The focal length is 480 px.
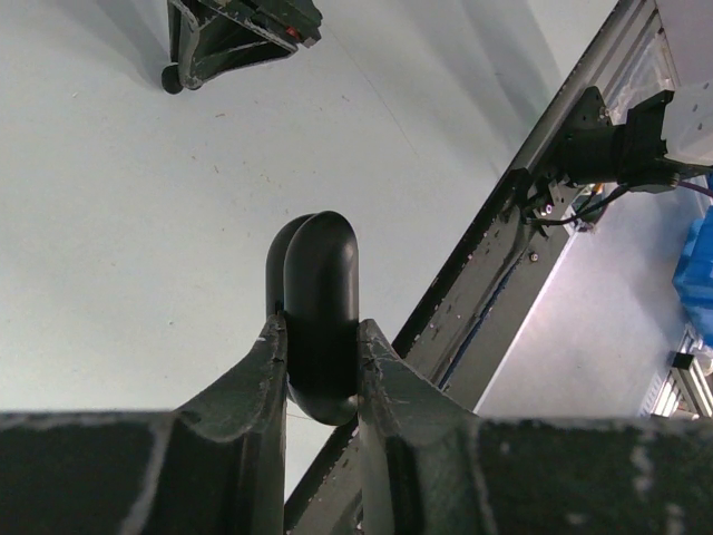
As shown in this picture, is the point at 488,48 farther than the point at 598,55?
No

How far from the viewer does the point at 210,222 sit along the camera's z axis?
33.3 centimetres

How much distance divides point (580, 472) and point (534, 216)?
21.40 inches

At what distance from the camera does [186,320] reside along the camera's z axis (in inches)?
12.88

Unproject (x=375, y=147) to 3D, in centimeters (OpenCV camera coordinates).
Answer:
(1.6, -10.4, 41.6)

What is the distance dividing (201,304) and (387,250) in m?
0.173

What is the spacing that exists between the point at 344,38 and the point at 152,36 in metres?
0.155

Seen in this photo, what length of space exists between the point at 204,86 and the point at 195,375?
0.201 metres

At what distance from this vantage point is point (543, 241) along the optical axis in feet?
1.849

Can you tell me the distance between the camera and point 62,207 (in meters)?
0.278

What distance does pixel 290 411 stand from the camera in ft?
1.255

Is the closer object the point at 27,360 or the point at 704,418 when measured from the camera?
the point at 27,360

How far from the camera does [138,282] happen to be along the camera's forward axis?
12.07 inches

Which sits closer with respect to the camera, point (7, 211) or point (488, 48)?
point (7, 211)

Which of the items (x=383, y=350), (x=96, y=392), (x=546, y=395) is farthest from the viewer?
(x=546, y=395)

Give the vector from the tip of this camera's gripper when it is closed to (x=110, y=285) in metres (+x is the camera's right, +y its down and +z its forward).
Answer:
(-0.148, -0.008, 0.147)

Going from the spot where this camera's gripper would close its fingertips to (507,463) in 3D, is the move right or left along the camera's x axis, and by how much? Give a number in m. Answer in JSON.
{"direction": "right", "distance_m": 0.019}

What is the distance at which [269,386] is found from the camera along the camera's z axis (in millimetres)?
94

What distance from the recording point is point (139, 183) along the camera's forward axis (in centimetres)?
30.2

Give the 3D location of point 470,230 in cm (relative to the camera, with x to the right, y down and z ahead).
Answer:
(11.8, -3.9, 50.5)

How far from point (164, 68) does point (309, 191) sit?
5.26 inches

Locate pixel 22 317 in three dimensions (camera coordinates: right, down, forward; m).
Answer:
(-0.195, 0.029, 0.269)

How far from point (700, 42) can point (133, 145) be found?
786 mm

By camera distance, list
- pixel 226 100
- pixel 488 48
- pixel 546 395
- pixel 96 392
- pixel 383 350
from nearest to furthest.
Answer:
pixel 383 350, pixel 96 392, pixel 226 100, pixel 488 48, pixel 546 395

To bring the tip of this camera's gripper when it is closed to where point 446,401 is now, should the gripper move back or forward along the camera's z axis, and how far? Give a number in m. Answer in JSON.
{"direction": "back", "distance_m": 0.065}

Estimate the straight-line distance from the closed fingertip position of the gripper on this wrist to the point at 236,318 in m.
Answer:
0.216

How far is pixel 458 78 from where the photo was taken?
470 mm
